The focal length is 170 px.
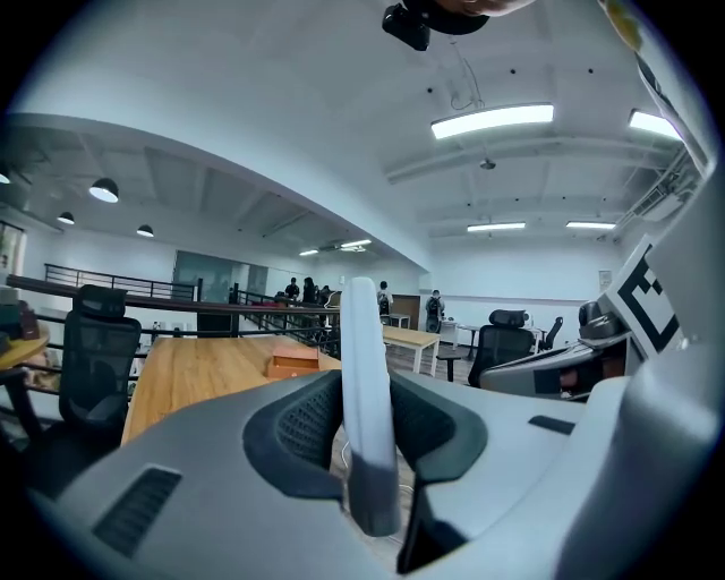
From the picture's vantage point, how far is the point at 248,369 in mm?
733

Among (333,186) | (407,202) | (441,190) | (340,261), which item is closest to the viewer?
(333,186)

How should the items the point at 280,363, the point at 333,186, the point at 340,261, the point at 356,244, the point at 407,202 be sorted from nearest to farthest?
the point at 280,363, the point at 333,186, the point at 407,202, the point at 356,244, the point at 340,261

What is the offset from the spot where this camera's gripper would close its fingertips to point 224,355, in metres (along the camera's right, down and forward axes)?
(-0.814, 0.347, 0.707)

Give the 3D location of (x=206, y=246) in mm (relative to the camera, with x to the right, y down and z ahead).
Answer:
(-5369, -1427, 4679)

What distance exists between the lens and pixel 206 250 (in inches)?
184.98

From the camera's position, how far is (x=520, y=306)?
12.239ft

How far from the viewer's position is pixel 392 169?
2947 mm

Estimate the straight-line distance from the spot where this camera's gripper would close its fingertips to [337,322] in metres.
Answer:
2.288

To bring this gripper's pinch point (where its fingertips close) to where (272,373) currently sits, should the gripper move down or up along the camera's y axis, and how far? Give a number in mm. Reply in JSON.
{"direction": "down", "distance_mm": 360}

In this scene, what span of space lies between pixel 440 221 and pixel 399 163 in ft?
6.607

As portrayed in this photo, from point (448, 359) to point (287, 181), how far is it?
7.541 ft

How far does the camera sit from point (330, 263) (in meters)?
7.336

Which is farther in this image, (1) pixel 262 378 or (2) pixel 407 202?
(2) pixel 407 202

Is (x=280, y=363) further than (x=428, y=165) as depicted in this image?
No

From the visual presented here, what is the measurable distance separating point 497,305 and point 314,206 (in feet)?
16.744

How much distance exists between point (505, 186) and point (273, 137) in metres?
4.104

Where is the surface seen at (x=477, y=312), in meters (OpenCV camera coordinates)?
(3.318, 0.708, 4.361)

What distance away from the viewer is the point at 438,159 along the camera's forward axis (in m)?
2.349

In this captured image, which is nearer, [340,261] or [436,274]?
[436,274]

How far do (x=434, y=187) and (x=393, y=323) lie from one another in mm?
4078

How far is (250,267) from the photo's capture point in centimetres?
603.4

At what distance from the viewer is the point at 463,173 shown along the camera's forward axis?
8.695ft

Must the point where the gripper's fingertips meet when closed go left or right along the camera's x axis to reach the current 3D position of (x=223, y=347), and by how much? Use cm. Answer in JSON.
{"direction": "left", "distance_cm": 92.2}

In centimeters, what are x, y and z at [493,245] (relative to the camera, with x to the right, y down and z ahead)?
(382.0, -122.9, 420.5)

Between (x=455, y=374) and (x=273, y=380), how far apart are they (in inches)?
126.96

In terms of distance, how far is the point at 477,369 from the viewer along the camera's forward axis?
4.331 feet
